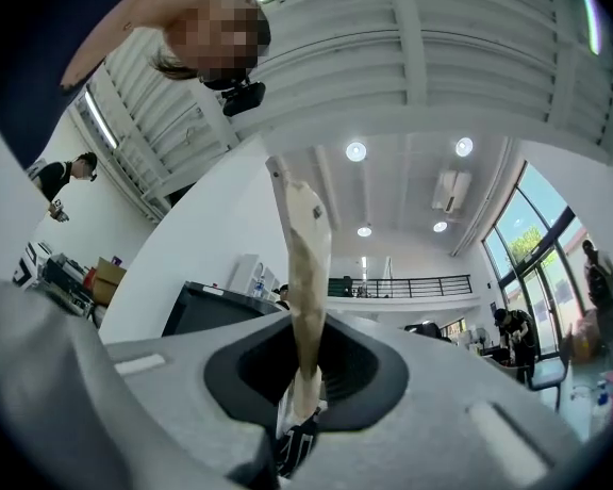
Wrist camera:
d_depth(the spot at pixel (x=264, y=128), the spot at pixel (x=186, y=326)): 0.79 meters
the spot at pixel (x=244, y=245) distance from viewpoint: 2.36 meters
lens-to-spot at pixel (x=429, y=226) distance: 5.25 meters
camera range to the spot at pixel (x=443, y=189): 3.58 meters
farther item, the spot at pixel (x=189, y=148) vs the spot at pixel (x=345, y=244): The spot at pixel (x=345, y=244)
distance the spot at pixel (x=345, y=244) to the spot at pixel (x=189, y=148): 5.91 meters
